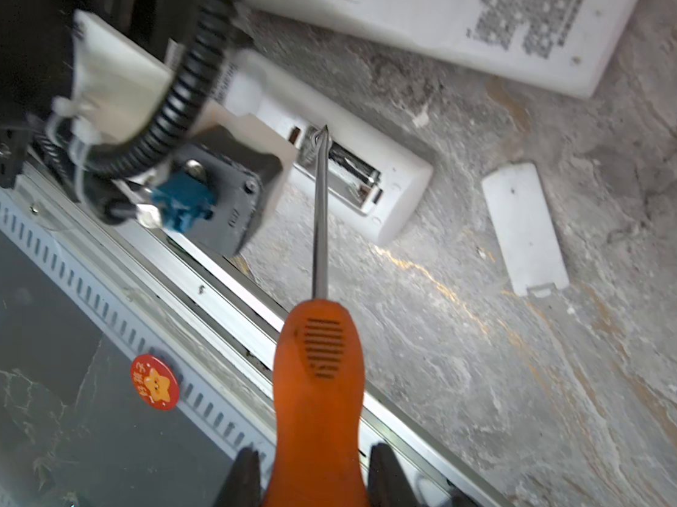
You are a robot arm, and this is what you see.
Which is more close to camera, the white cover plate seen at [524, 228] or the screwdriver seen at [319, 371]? the screwdriver
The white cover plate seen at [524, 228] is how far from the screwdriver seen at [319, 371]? about 15.5cm
